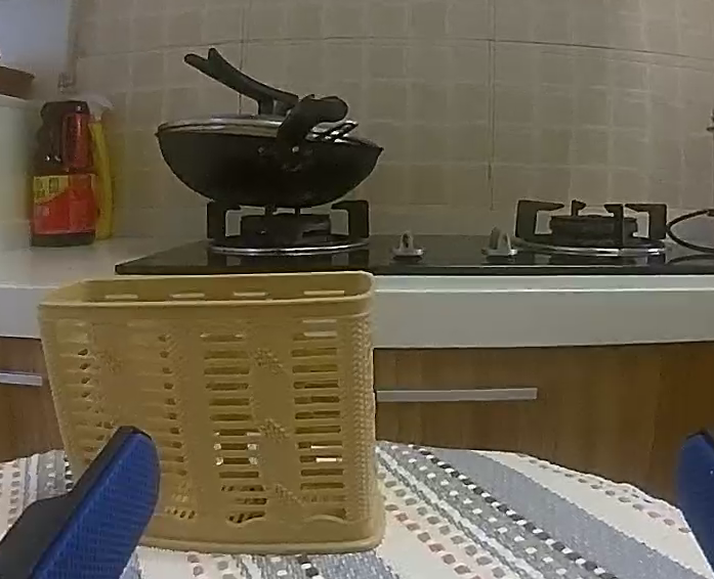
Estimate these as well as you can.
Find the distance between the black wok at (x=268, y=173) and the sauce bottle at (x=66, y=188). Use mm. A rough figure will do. 436mm
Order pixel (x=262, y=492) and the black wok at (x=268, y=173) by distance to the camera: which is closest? Pixel (x=262, y=492)
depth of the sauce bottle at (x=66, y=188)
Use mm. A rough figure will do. 952mm
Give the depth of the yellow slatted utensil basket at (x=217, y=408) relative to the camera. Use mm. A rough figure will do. 312mm
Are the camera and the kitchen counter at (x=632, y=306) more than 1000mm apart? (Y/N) N
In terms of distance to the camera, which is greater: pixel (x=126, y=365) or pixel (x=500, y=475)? Pixel (x=500, y=475)
